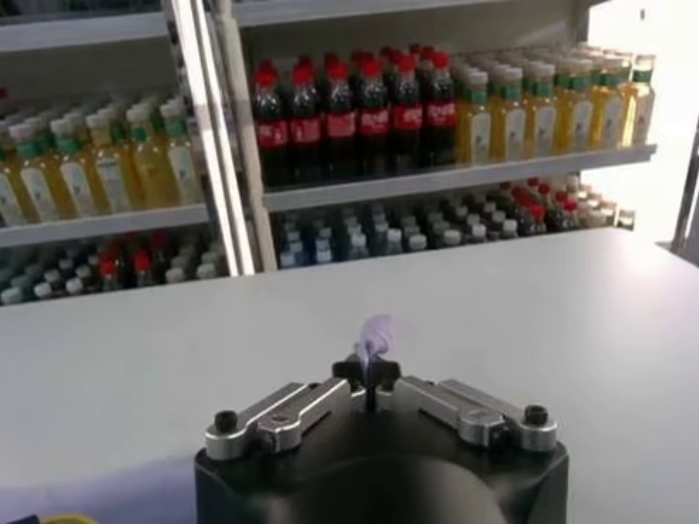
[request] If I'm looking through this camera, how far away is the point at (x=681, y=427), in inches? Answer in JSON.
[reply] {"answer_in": 10.2}
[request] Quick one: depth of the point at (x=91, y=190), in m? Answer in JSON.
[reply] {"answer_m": 0.960}
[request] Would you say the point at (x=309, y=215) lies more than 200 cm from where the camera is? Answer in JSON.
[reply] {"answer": false}
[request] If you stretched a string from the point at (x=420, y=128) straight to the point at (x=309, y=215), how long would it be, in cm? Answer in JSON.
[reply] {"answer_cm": 38.2}
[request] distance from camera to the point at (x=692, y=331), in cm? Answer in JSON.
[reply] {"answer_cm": 33.6}
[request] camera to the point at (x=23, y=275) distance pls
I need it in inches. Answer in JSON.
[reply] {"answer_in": 44.3}
